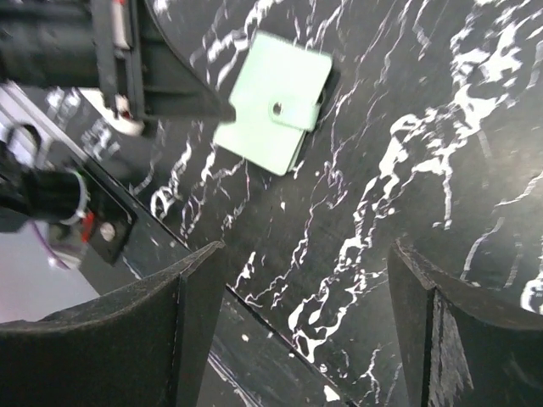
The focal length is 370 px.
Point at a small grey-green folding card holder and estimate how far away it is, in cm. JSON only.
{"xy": [285, 71], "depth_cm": 30.9}
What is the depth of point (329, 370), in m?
0.303
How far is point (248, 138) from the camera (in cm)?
32.6
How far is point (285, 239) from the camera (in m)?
0.326
